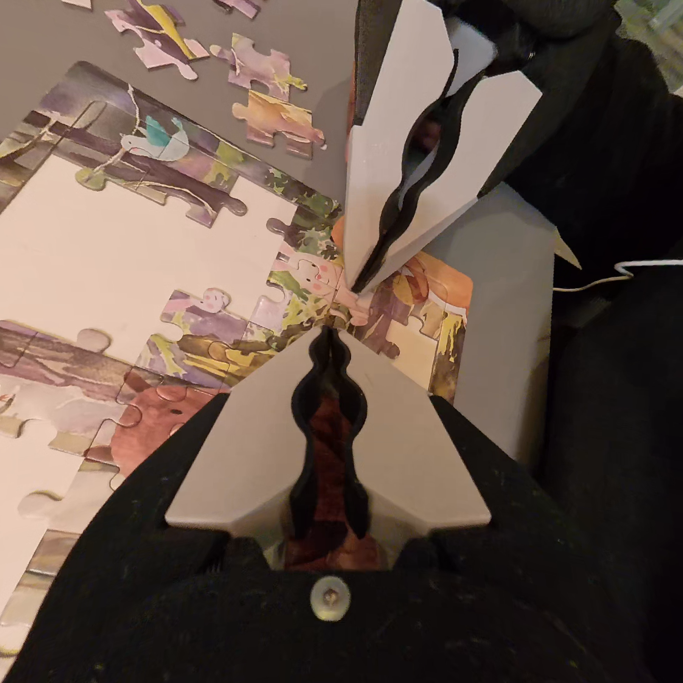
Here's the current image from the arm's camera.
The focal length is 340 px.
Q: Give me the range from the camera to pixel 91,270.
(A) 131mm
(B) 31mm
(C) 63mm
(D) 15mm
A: (A)
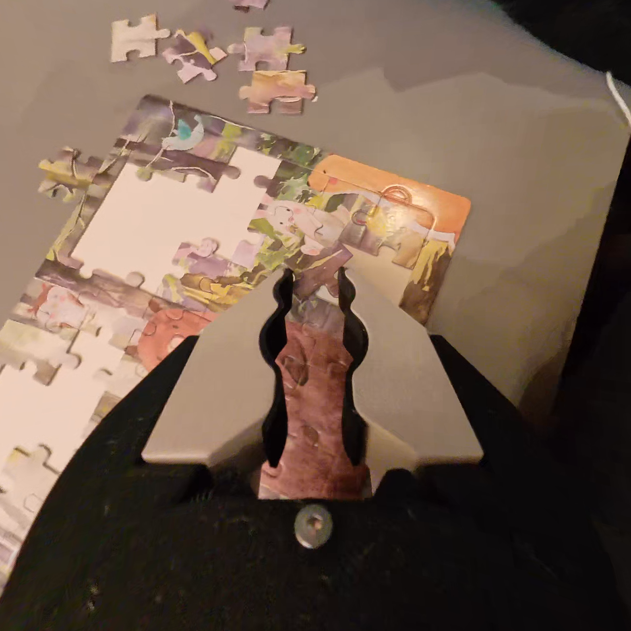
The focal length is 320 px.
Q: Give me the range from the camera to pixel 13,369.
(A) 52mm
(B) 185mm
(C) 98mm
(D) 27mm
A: (B)
